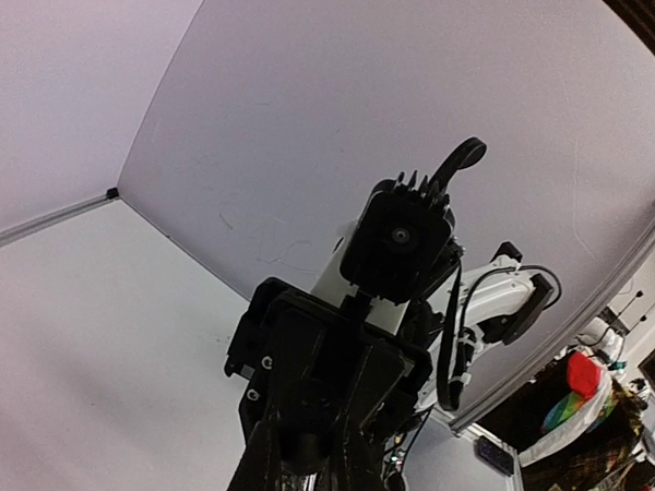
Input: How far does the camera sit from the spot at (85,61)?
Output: It's roughly 0.483 m from the lens.
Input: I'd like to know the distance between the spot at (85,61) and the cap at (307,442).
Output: They're about 0.673 m apart.
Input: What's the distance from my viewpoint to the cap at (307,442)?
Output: I'd say 0.083 m.
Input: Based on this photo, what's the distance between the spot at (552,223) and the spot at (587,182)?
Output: Close to 0.111 m.
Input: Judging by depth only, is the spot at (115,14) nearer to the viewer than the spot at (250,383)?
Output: no
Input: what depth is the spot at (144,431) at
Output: Looks like 0.433 m.
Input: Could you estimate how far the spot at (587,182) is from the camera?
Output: About 0.603 m.
